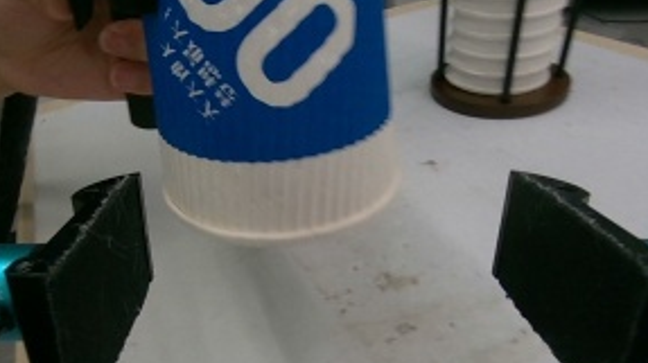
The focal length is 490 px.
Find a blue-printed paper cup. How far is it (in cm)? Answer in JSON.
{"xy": [265, 28], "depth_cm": 10.5}
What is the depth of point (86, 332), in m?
0.080
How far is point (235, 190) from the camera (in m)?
0.124
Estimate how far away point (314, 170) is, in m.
0.119
